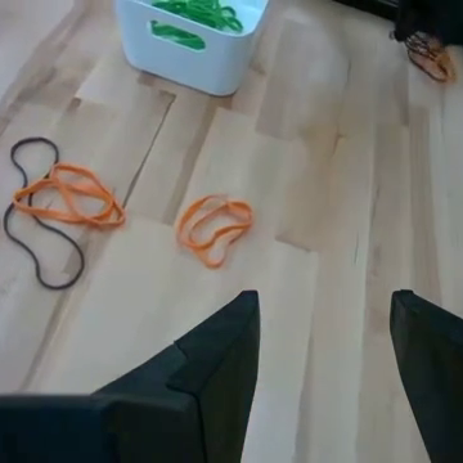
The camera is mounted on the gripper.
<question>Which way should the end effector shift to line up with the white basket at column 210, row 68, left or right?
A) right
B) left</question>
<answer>B</answer>
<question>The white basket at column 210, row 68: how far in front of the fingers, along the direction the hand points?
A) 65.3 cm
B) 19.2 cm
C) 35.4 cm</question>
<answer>C</answer>
